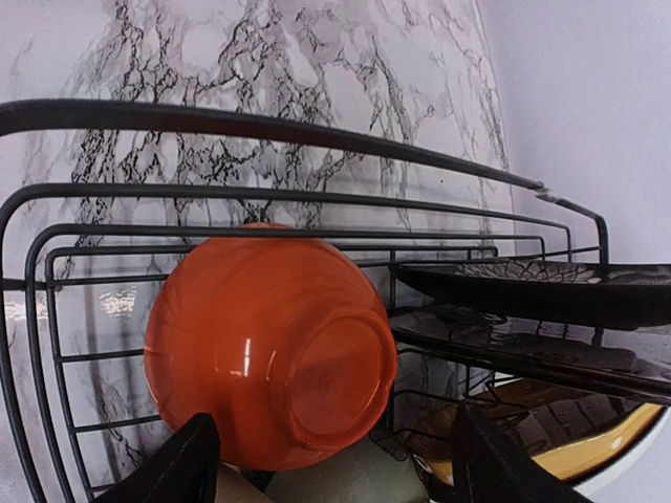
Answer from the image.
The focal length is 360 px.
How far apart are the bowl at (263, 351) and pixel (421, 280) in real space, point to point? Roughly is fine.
about 5 inches
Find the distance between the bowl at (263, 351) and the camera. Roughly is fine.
about 4 inches
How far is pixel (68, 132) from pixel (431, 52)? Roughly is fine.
about 12 inches
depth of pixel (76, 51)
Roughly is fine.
about 5 inches
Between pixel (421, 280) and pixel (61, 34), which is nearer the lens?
pixel (61, 34)
